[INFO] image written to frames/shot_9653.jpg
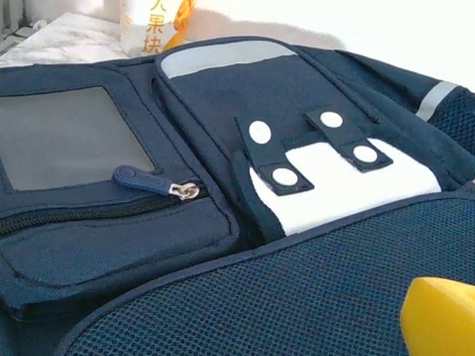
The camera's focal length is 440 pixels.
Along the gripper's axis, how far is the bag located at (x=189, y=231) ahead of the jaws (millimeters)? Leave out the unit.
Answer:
89
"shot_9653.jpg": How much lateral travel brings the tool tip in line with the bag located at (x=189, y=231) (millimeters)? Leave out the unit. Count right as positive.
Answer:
3
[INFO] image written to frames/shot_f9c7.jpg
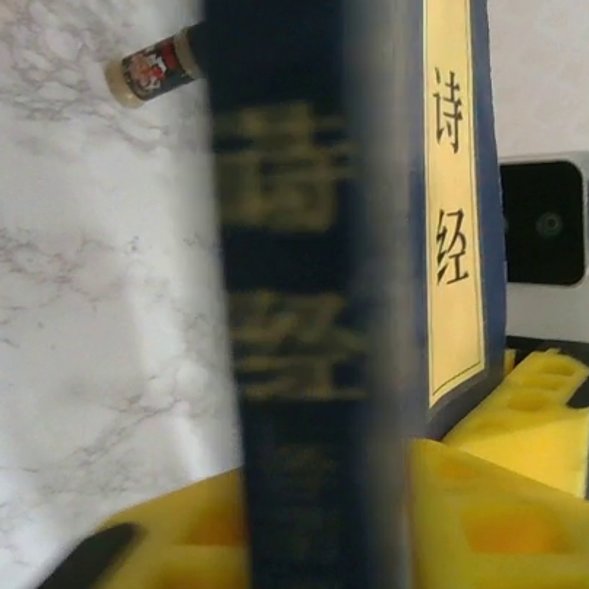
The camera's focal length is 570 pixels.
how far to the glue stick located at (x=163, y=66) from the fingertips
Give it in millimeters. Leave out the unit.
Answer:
434
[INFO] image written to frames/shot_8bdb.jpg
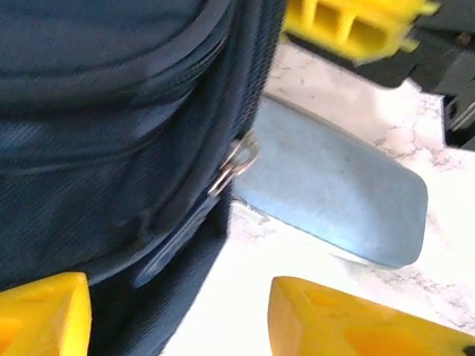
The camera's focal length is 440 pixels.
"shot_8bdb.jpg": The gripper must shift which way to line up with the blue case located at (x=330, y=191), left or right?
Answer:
right
